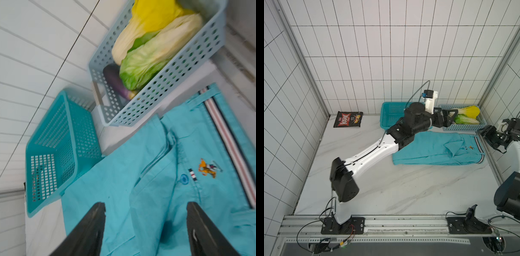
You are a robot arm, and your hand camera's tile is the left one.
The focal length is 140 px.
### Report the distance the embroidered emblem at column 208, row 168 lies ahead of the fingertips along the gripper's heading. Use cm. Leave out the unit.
11.0

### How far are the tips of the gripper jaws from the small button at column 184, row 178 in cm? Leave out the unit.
17.1

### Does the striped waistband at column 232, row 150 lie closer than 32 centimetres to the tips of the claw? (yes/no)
Yes.

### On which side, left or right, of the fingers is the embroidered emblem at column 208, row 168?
right

